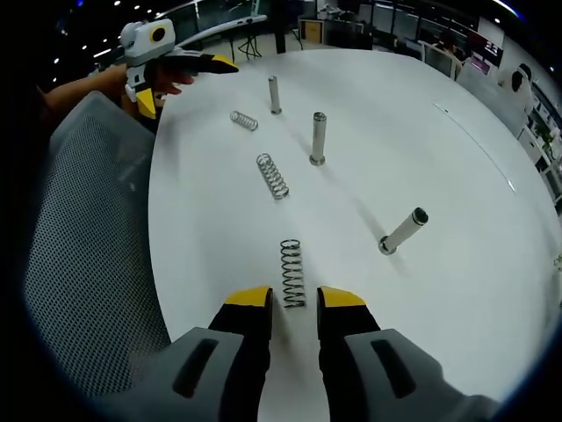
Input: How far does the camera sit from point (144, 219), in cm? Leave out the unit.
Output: 20.4
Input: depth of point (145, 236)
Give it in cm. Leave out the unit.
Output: 19.3
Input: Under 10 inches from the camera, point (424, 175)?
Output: yes
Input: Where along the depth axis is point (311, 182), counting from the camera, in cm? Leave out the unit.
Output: 17.9
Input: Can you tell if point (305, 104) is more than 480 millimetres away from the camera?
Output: no
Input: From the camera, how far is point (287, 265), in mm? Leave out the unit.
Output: 140
